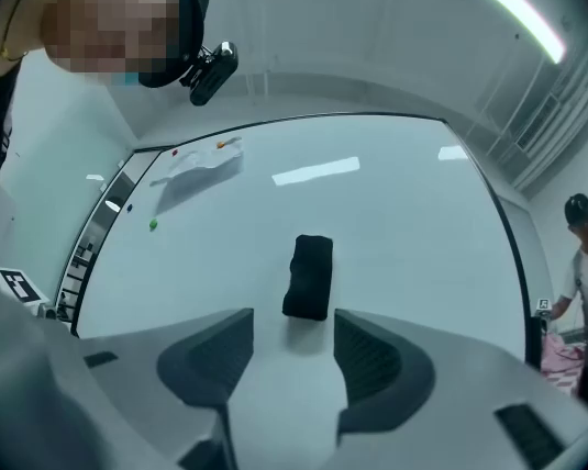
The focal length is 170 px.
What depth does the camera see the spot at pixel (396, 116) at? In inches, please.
Around 15.8 in.
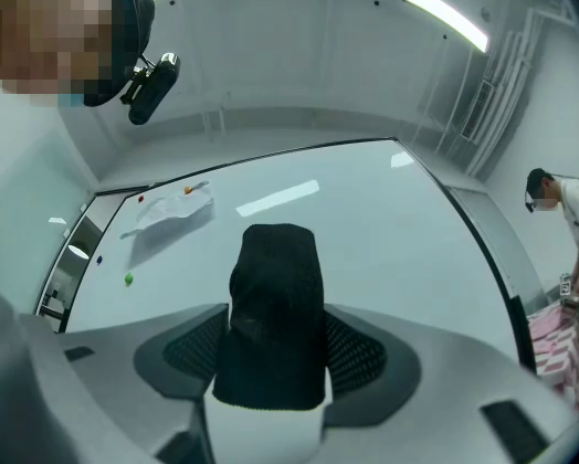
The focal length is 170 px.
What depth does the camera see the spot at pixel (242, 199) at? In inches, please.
Around 16.8 in.
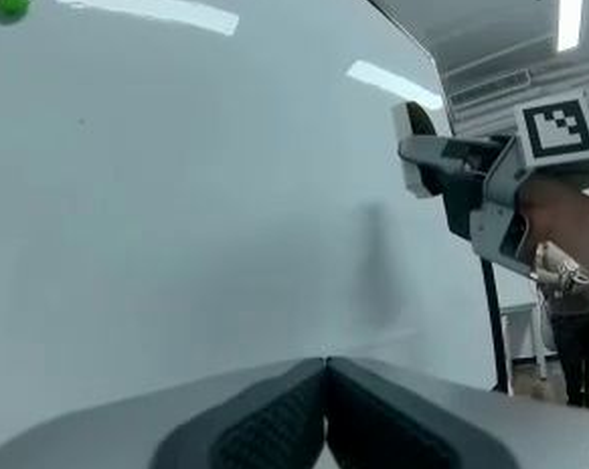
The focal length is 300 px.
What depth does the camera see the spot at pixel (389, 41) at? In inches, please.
Around 23.0 in.
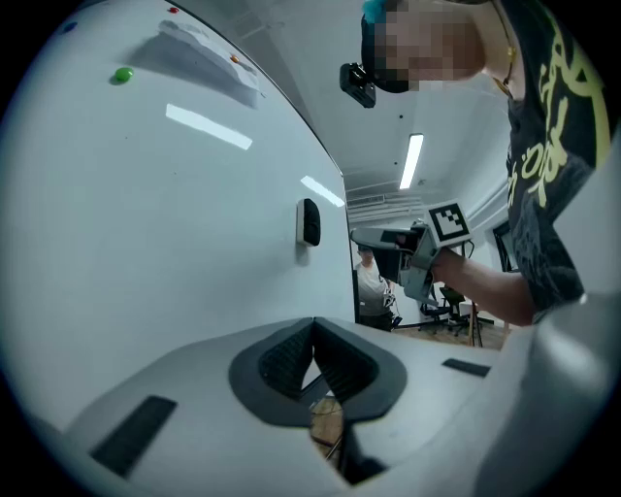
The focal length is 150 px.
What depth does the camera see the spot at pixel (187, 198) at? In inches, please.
Around 5.6 in.
